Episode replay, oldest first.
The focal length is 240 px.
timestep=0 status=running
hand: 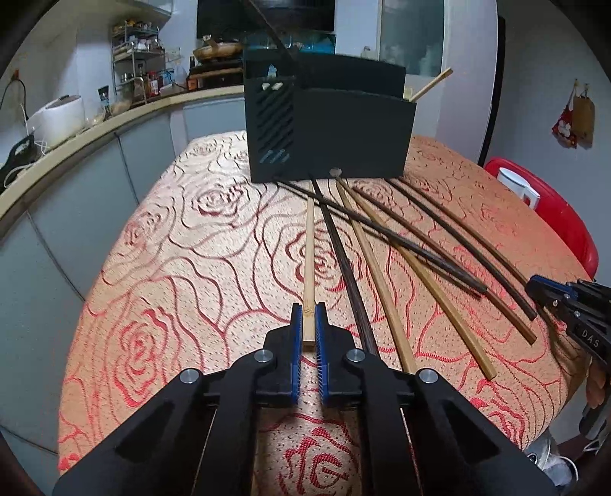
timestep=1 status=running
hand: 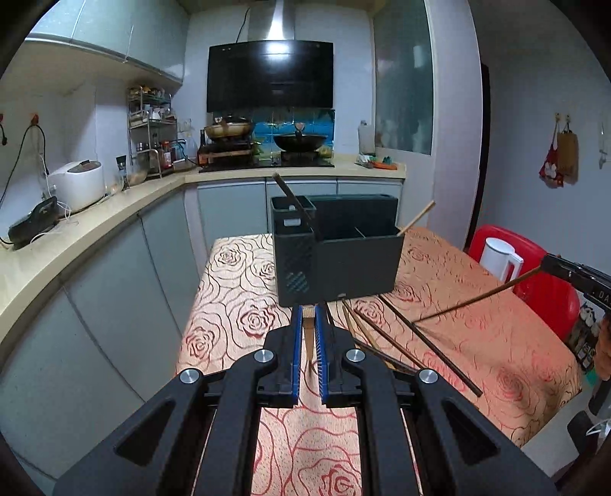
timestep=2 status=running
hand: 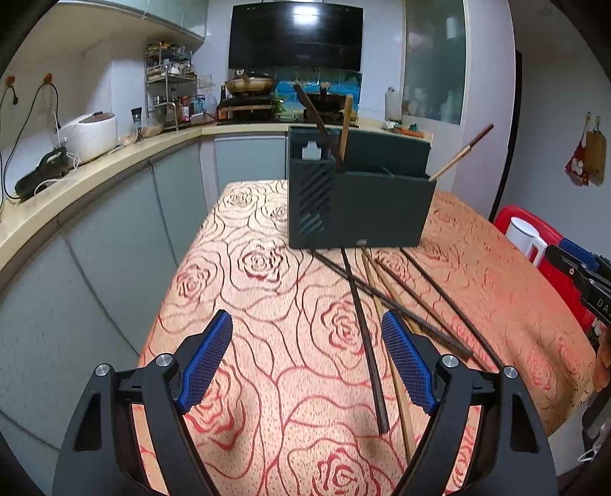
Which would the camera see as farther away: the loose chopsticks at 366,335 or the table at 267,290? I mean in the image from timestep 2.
The table.

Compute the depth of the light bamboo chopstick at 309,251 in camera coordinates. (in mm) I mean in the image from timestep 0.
Approximately 185 mm.

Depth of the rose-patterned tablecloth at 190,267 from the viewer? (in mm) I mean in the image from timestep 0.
Approximately 169 mm.

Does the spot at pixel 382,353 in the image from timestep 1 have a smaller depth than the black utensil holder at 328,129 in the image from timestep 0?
No.

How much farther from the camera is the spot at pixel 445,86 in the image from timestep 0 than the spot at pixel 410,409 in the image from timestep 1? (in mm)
589 mm.

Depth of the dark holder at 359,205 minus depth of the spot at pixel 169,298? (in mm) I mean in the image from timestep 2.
Approximately 59 mm.

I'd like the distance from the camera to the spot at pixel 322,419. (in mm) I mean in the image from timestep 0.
Approximately 95 mm.

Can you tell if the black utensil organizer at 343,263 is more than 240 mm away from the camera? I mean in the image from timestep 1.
Yes.

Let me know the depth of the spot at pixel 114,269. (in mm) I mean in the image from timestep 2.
Approximately 500 mm.

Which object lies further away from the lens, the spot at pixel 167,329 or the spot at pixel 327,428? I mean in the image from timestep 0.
The spot at pixel 167,329.

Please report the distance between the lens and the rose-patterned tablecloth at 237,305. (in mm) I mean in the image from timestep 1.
Approximately 378 mm.

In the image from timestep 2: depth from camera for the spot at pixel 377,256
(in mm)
Approximately 329 mm.

